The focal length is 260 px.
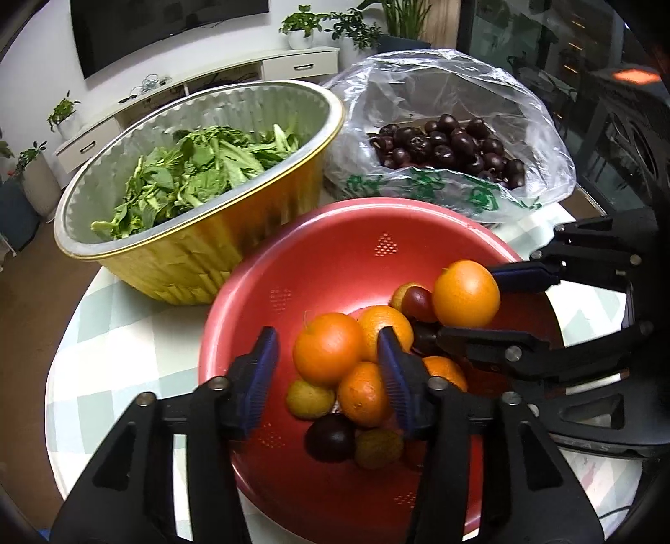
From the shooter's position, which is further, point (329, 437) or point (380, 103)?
point (380, 103)

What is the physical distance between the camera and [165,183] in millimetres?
179

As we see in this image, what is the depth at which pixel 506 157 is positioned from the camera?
0.226 meters

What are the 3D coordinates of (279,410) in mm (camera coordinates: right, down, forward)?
(-26, 76, 122)

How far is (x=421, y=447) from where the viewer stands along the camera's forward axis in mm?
103

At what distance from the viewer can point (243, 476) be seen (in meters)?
0.073

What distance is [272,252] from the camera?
13.8 centimetres

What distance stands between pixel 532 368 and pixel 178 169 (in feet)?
0.874

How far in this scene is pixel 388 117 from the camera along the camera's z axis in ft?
0.821

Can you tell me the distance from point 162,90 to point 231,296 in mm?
1701

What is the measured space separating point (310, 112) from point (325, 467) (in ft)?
0.833

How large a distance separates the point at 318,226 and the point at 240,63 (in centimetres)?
166.0

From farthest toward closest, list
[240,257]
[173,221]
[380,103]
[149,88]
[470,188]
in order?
1. [149,88]
2. [380,103]
3. [470,188]
4. [240,257]
5. [173,221]

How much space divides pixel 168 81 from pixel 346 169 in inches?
68.81

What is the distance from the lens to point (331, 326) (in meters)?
0.125

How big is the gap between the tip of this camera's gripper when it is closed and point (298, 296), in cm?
3.7

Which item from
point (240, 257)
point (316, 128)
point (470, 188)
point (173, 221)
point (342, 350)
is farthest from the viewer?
point (316, 128)

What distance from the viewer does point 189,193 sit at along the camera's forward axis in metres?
0.178

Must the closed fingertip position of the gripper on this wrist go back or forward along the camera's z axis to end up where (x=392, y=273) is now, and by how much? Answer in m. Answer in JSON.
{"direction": "forward", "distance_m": 0.049}

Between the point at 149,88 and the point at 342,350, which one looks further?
the point at 149,88

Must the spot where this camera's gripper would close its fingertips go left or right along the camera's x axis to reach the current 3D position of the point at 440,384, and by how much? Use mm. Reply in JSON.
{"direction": "right", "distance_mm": 37}

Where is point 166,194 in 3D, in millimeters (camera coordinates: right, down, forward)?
(-138, -64, 185)

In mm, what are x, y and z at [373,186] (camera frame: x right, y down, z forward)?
(33, -58, 174)

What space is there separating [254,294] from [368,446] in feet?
0.328

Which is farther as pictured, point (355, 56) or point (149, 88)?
point (355, 56)

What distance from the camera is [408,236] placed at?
0.165m

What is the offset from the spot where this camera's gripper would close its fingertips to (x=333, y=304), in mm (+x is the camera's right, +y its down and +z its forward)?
(5, -10, 42)
